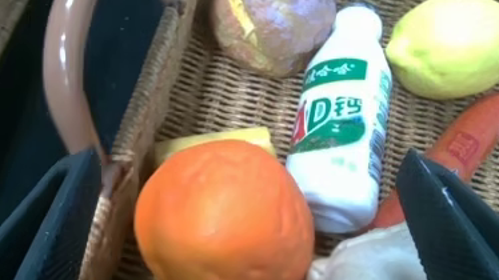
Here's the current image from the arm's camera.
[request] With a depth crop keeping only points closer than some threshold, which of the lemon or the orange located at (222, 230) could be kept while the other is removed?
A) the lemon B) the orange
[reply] B)
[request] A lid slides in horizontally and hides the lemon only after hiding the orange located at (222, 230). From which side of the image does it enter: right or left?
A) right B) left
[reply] B)
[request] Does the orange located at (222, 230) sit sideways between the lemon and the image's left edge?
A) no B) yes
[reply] B)
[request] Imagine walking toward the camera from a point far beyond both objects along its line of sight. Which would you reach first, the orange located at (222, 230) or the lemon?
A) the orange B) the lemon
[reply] B)
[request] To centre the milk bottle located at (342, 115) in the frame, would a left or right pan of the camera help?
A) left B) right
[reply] B)
